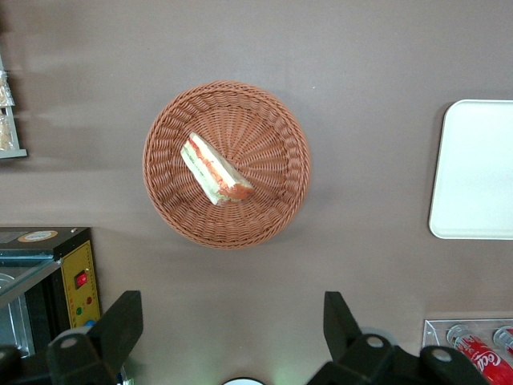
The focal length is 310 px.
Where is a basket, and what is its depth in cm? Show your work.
Location: (237, 116)
Opposite edges: (226, 81), (226, 248)
Size in the image = 248 − 81 = 167 px
Actual size ≈ 29.3 cm
Distance = focal length × actual size ÷ size in the image = 310 × 29.3 ÷ 167 = 54.4 cm
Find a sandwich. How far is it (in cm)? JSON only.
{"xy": [221, 182], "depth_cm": 48.5}
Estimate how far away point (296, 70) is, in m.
0.560
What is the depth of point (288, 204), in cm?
57.1
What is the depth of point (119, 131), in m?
0.586
